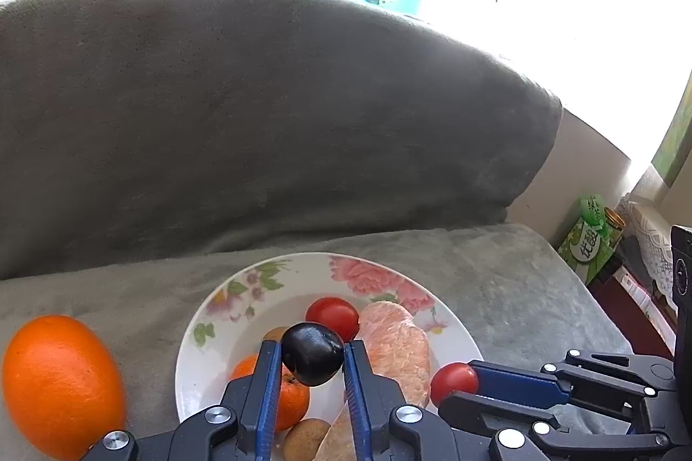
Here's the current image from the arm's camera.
With the gripper opened to 50 mm, will the dark plum @ column 313, row 354 fit between the fingers? Reply YES or NO.
Answer:
YES.
How far off is the dark plum @ column 313, row 354 from whoever took this picture in mm?
Answer:
About 114 mm.
